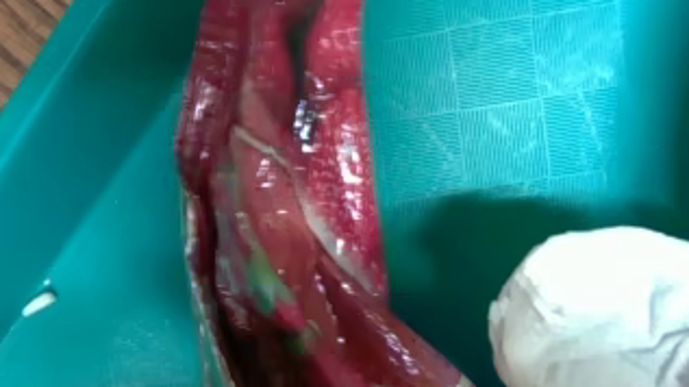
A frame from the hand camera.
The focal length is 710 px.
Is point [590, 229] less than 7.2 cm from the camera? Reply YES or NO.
NO
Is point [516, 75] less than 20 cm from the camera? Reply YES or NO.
YES
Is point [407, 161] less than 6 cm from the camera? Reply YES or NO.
NO
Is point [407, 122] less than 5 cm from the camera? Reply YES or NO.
NO
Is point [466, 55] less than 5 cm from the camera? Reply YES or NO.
NO
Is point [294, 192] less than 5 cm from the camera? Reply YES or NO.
NO
